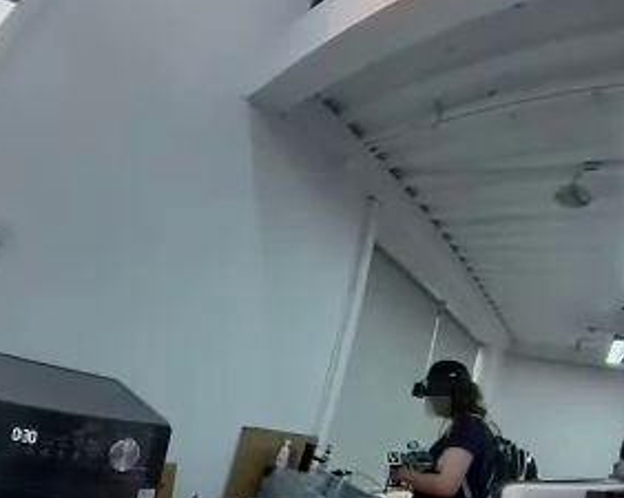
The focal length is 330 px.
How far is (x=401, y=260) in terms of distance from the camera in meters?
3.207

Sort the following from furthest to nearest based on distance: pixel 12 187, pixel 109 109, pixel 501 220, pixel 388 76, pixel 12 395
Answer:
1. pixel 501 220
2. pixel 388 76
3. pixel 109 109
4. pixel 12 187
5. pixel 12 395

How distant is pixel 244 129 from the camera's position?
1.809 m

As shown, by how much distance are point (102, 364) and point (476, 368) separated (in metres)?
5.356

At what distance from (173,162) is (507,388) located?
231.71 inches

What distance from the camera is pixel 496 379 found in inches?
203.62

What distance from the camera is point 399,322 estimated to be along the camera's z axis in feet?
10.265

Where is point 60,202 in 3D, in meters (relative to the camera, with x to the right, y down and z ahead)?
(-0.945, -0.230, 1.086)

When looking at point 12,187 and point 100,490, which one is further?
point 12,187

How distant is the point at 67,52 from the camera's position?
1.164 m

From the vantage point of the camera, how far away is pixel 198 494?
4.262 feet

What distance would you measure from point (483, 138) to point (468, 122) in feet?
0.513

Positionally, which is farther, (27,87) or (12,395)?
(27,87)

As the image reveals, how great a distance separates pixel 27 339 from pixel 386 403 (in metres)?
2.871

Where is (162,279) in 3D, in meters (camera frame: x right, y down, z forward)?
(-0.646, 0.117, 1.359)

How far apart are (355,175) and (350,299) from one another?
34.11 inches

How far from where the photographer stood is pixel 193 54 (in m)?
1.632

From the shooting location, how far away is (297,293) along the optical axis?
1.963 metres

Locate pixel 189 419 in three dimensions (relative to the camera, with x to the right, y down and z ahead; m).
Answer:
(-0.562, 0.790, 1.343)

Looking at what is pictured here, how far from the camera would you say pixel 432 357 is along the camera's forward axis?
368.1 cm

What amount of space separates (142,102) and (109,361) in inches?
46.06

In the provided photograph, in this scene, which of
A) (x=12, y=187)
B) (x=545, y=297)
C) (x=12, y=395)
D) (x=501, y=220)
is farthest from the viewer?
(x=545, y=297)

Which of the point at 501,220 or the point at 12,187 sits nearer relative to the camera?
the point at 12,187
